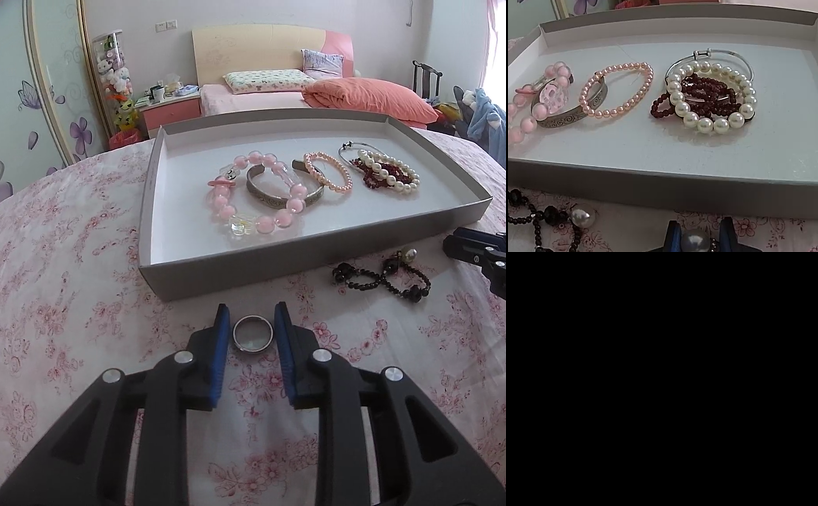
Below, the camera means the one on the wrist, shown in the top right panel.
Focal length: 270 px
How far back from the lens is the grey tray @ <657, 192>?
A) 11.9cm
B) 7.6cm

A) 11.9cm

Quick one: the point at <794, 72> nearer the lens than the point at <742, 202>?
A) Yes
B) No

B) No

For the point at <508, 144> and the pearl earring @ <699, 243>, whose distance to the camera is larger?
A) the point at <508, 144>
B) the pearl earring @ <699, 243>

A) the point at <508, 144>

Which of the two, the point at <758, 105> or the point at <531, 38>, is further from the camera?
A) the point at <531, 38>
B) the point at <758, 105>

A) the point at <531, 38>

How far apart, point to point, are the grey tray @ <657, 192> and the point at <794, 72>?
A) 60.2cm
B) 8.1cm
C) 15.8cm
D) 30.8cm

C) 15.8cm

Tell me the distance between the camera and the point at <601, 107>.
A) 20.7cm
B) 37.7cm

A) 20.7cm

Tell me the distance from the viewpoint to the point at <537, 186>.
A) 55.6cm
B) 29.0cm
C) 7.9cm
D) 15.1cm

D) 15.1cm

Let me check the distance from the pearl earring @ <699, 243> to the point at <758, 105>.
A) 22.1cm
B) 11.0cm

B) 11.0cm

